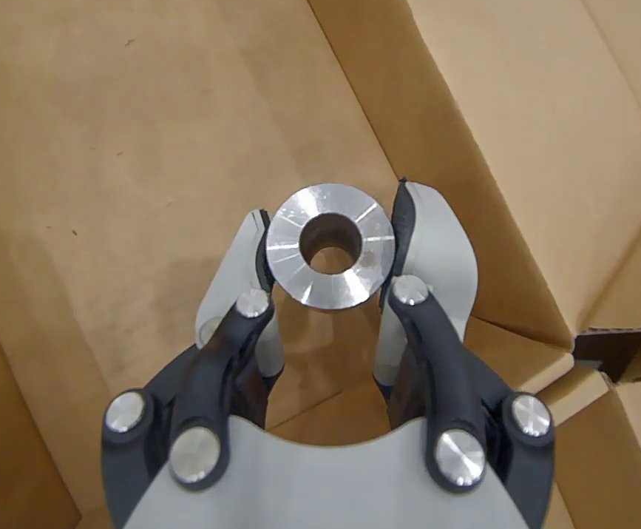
The camera's distance to the steel bushing located at <330, 286> is greater than its distance to the point at <165, 413> by 3.1 cm.
The range from the camera to the point at <362, 226> is 11.2 cm.
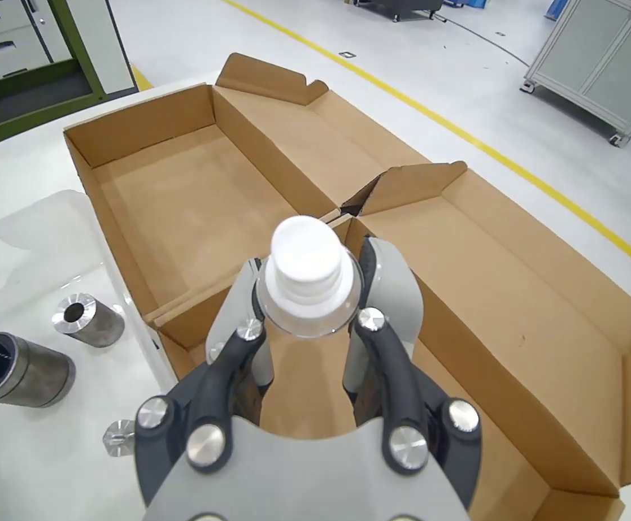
The camera's distance to the point at <147, 24> is greater than its distance to the dark bearing sleeve located at <17, 371> by 201.8 cm.
The range from the camera to the smaller metal cylinder located at <88, 318> is 23.2 cm.
